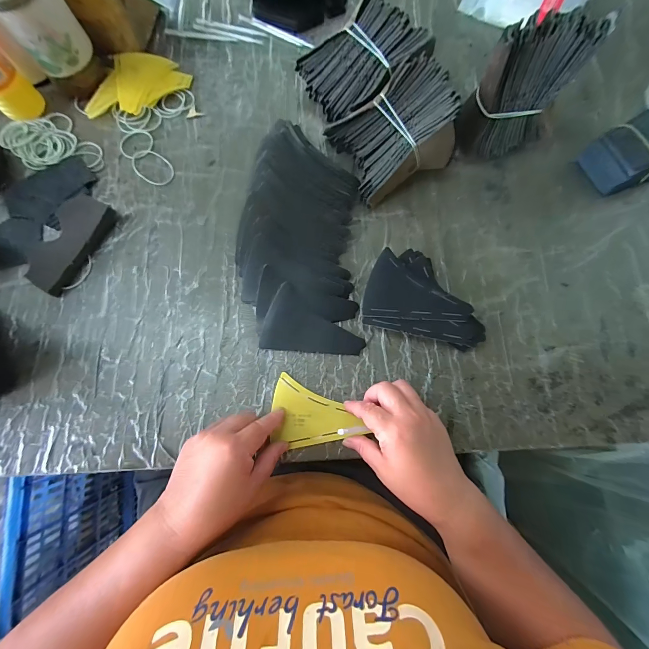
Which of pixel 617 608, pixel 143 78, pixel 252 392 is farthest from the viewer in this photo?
pixel 617 608

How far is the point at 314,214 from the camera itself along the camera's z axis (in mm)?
383

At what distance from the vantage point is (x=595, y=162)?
400mm

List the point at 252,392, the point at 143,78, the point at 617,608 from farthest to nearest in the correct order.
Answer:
the point at 617,608
the point at 143,78
the point at 252,392

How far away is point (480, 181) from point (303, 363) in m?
0.351

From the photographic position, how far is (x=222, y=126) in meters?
0.438

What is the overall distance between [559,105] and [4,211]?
784 millimetres

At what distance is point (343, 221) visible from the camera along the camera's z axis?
1.296 feet

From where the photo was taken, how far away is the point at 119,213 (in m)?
0.400

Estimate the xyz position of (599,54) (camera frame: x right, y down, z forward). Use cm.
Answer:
(41.3, -40.5, 45.6)

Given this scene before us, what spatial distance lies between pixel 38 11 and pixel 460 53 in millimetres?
546

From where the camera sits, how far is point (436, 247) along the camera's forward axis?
398 mm

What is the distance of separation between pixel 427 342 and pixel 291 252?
201mm

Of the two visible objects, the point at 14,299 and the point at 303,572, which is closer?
the point at 303,572

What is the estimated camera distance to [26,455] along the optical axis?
332mm

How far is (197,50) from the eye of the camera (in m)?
0.461

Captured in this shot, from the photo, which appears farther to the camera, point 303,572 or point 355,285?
point 355,285

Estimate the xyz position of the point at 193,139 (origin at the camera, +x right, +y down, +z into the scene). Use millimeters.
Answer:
(-184, -261, 427)

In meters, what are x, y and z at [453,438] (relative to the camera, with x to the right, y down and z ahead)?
(0.145, 0.128, 0.342)

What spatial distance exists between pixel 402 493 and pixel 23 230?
54.4cm

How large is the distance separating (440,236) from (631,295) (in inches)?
9.96

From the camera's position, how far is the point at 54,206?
1.260 feet

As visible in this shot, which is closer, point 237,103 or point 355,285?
point 355,285
